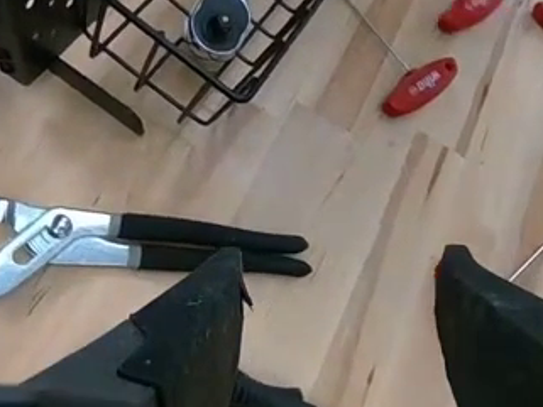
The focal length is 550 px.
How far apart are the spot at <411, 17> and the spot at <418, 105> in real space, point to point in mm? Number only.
82
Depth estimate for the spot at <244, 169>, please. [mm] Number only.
345
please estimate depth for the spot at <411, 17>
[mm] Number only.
421
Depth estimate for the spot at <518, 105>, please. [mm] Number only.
430
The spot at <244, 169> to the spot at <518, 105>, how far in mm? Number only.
239
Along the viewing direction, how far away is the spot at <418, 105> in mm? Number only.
390
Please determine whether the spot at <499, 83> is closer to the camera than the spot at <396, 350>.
No.
